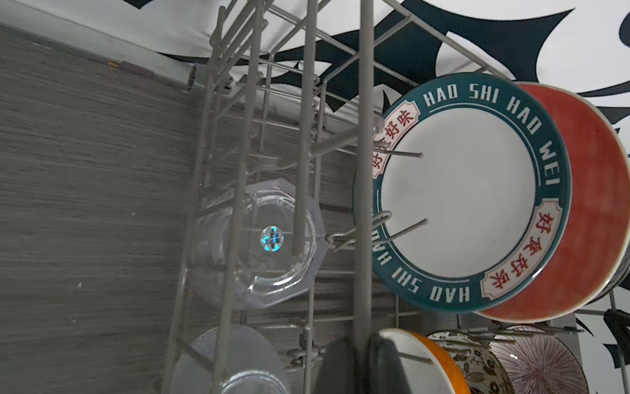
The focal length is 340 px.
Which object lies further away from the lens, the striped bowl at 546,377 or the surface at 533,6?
The striped bowl at 546,377
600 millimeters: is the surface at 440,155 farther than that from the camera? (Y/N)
N
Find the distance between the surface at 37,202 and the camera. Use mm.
260 millimeters
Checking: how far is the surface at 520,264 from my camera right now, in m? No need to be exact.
0.25 meters
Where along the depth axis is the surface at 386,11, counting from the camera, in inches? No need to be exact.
10 inches
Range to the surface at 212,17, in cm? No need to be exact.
28 centimeters
